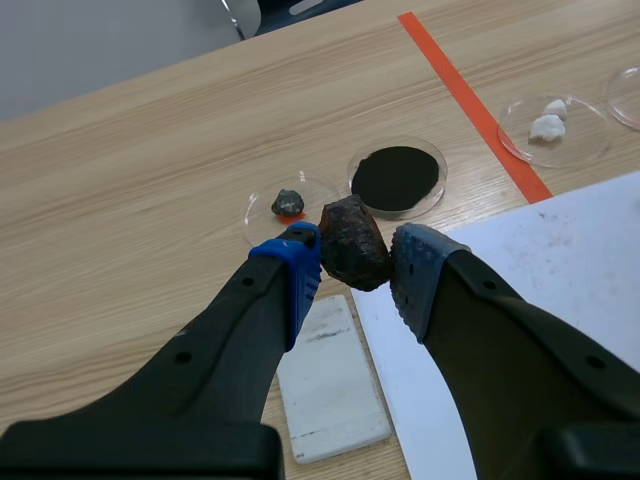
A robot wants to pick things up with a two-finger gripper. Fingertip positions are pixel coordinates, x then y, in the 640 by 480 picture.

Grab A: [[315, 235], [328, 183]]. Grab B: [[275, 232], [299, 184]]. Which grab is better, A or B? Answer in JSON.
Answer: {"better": "B", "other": "misses"}

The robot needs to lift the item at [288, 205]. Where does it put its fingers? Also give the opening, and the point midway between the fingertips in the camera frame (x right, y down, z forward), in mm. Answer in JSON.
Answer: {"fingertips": [[280, 226], [299, 190]], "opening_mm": 42, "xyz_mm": [-30, -35, 355]}

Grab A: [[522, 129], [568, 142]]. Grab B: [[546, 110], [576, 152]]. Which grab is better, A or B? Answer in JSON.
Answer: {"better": "A", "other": "slips"}

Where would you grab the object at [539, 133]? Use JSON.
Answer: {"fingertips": [[516, 128], [576, 139]]}

